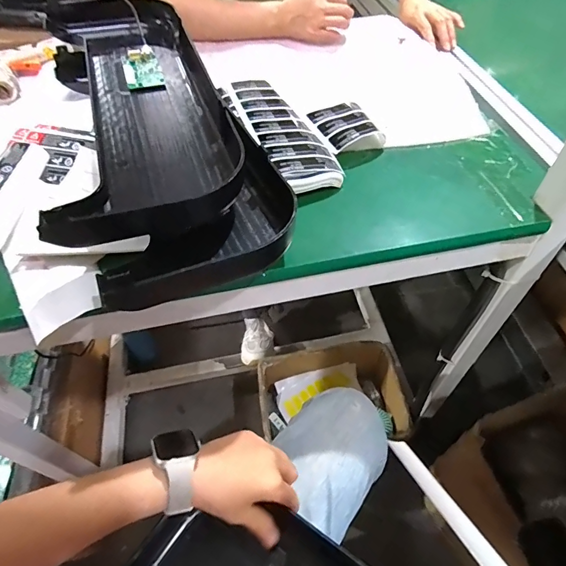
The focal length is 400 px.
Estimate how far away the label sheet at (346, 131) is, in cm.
51.4
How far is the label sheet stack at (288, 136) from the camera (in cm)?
50.7
